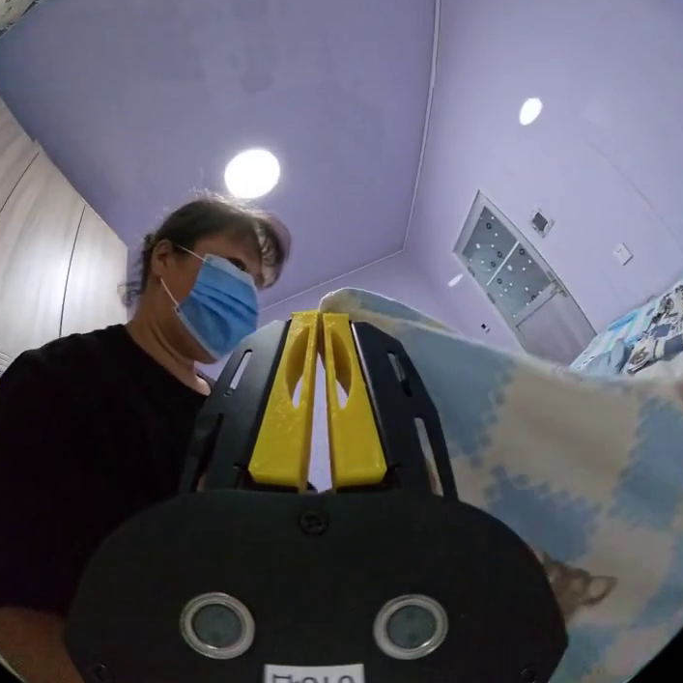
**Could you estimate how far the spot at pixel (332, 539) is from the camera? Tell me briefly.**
Looks like 0.05 metres.

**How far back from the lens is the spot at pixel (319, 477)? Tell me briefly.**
2.65 metres from the camera.

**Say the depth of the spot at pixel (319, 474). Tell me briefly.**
2.67 metres from the camera.

